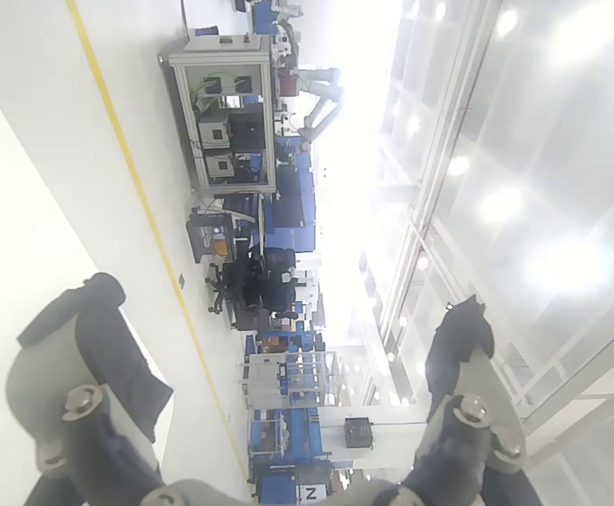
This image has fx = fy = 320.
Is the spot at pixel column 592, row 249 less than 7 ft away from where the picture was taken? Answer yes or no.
No.
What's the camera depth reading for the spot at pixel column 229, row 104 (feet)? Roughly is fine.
Roughly 12 ft.
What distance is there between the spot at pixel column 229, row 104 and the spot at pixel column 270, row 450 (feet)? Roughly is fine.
Roughly 19 ft.
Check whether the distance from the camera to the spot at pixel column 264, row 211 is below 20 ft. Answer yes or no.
Yes.
